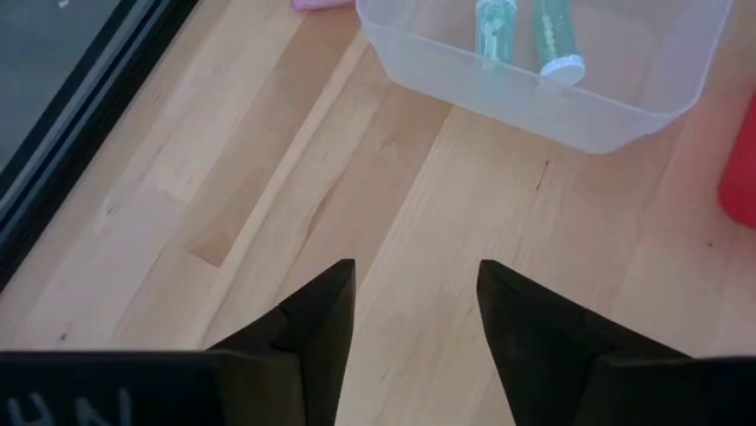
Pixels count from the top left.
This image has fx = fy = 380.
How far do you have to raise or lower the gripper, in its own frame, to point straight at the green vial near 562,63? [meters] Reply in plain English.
The gripper's vertical error to the green vial near 562,63, expressed in its own frame, is 0.064 m up.
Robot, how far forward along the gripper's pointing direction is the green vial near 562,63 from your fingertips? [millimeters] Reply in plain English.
The green vial near 562,63 lies ahead of the gripper tips, along the gripper axis, by 156 mm.
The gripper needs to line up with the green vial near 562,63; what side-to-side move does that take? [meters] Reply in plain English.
The horizontal offset in the image from the tool tip to the green vial near 562,63 is 0.101 m to the right.
